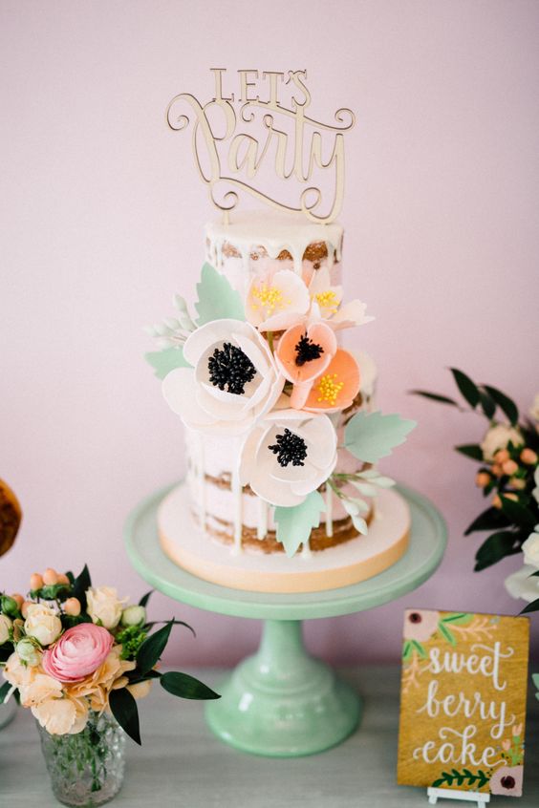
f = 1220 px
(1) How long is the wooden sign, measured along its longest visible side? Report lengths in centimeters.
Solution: I'd put the wooden sign at 16.5 centimeters.
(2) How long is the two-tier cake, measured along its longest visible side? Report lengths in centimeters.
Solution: I'd put the two-tier cake at 33.4 centimeters.
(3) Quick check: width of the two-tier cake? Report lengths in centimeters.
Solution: Roughly 20.0 centimeters.
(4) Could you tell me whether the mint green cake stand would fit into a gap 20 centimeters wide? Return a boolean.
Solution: False
